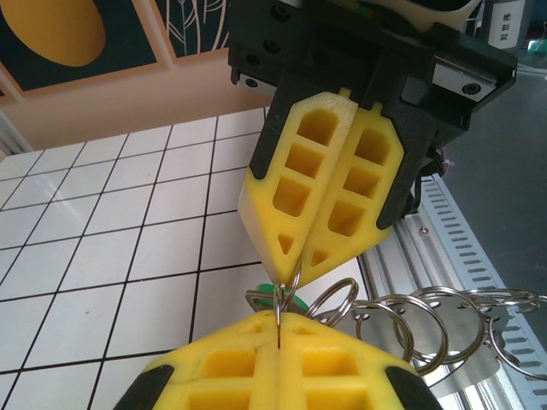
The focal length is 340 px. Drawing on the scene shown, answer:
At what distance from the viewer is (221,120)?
0.697 meters

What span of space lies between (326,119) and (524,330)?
334 mm

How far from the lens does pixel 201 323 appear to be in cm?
38.2

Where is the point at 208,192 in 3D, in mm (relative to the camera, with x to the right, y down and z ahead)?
(-100, -23, 541)

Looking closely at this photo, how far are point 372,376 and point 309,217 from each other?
0.053 m

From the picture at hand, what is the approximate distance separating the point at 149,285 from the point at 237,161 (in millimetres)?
255

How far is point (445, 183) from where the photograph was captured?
0.463 metres

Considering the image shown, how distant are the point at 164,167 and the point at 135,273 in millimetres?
229

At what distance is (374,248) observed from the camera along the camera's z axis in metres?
0.412

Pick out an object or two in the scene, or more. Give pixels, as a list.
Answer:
- thin silvery split ring (279,315)
- keyring (427,329)
- keys (270,295)

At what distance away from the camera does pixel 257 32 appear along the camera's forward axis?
11.8 cm

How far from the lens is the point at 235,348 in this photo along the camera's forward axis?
0.235 ft

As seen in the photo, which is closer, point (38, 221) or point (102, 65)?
point (38, 221)

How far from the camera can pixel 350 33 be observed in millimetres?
107

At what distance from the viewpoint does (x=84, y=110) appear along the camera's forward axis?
0.758 metres

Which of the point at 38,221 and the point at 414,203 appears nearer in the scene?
the point at 414,203

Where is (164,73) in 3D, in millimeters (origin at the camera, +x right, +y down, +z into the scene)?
(-227, -283, 711)

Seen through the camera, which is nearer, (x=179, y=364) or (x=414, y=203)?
(x=179, y=364)
